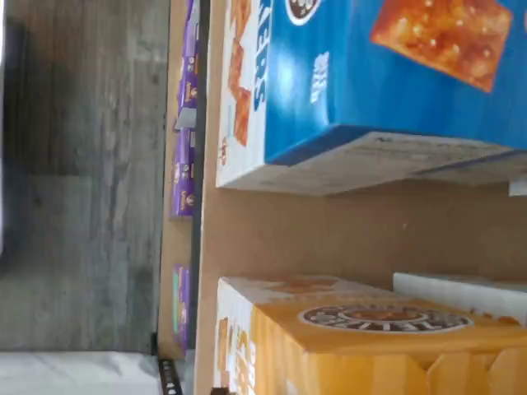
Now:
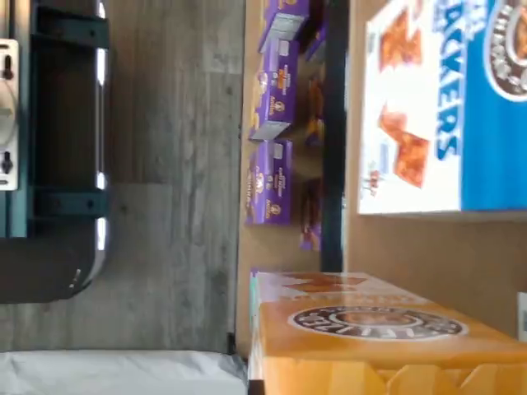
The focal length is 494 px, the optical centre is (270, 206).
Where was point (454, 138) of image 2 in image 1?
[263, 83]
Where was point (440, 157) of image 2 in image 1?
[256, 107]
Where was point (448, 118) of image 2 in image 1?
[261, 62]
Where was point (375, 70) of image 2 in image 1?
[228, 27]
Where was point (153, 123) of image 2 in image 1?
[71, 112]
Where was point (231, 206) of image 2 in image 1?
[157, 200]
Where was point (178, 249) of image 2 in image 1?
[98, 245]
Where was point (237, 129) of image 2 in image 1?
[162, 119]
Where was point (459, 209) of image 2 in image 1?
[263, 163]
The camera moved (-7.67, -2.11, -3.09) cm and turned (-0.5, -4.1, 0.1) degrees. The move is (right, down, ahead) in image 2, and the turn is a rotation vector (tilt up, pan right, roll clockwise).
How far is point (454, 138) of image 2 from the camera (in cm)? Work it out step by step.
In image 1: (263, 83)
Lens distortion: small
With the camera's turn undone = (263, 83) rotated by (0.5, 4.1, -0.1) degrees = (298, 78)
Disparity in x = 298 - 454 = -156 px
Pixels from centre = 298 - 270 = 28 px
Depth = (focal length · move right - pixels from centre · move ahead) / disparity = (494 · (-7.67) - 28 · (-3.09)) / (-156) = (-3788.98 - (-86.52)) / (-156) = -3702.46 / (-156) = 23.7 cm
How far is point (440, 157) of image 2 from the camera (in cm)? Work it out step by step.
In image 1: (256, 107)
Lens distortion: small
With the camera's turn undone = (256, 107) rotated by (0.5, 4.1, -0.1) degrees = (291, 102)
Disparity in x = 291 - 440 = -149 px
Pixels from centre = 291 - 270 = 21 px
Depth = (focal length · move right - pixels from centre · move ahead) / disparity = (494 · (-7.67) - 21 · (-3.09)) / (-149) = (-3788.98 - (-64.89)) / (-149) = -3724.09 / (-149) = 25.0 cm
